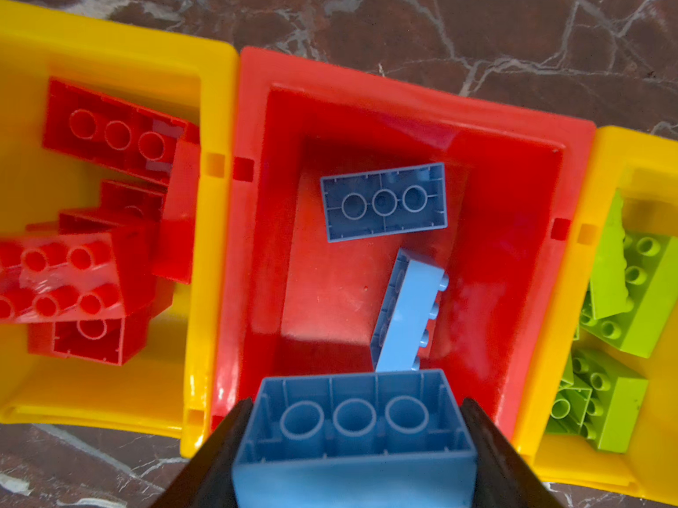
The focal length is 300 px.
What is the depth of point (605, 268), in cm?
15.5
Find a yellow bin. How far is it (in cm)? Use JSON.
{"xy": [5, 44], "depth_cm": 9.3}
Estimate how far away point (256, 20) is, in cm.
15.8
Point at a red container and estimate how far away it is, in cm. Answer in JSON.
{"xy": [533, 145], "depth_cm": 10.2}
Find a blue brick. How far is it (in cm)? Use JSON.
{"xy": [418, 278], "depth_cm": 15.3}
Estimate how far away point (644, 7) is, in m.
0.165
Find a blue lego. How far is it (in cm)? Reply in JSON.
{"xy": [354, 443], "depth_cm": 7.2}
